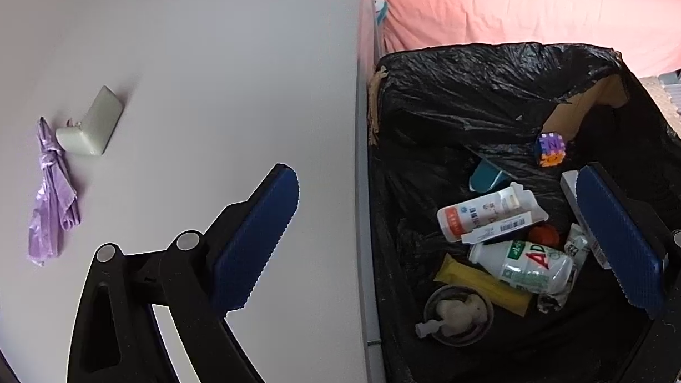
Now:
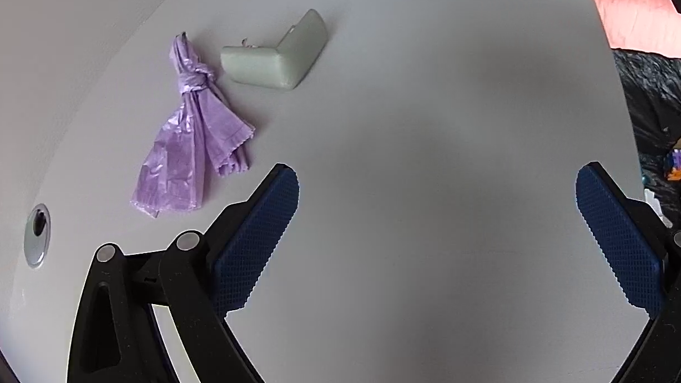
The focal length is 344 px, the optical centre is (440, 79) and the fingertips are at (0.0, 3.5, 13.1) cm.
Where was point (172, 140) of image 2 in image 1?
[42, 206]
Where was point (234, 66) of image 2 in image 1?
[65, 143]
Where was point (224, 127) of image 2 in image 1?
[63, 193]
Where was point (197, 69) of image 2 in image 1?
[49, 147]
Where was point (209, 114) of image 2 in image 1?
[57, 183]
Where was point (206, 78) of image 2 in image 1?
[55, 154]
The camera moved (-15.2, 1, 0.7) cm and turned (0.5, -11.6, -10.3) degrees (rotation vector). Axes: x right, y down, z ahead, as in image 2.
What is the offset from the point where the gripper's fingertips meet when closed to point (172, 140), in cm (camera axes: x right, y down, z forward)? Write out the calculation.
Match in image 1: (42, 206)
Lens distortion: too large to triangulate
Depth by eye: about 17.8 cm
Right of the camera: about -18.3 cm
Down from the camera: about 4.1 cm
Offset = (right, down, depth) - fingertips = (-18.3, 4.1, 17.8) - (0.0, 3.5, 13.1) = (-18.3, 0.6, 4.7) cm
Would the fingertips close on that exact spot? no
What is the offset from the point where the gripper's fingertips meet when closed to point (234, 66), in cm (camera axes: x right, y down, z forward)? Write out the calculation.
Match in image 1: (65, 143)
Lens distortion: too large to triangulate
Depth by eye: about 20.3 cm
Right of the camera: about -14.0 cm
Down from the camera: about -0.9 cm
Offset = (right, down, depth) - fingertips = (-14.0, -0.9, 20.3) - (0.0, 3.5, 13.1) = (-14.0, -4.4, 7.2) cm
Would the fingertips close on that exact spot? no
